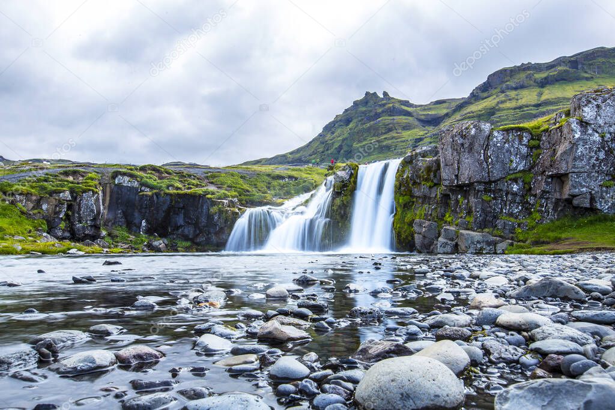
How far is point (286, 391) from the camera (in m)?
4.211
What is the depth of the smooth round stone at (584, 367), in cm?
438.3
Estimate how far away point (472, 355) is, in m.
5.197
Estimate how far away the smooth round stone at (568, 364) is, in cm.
460.2
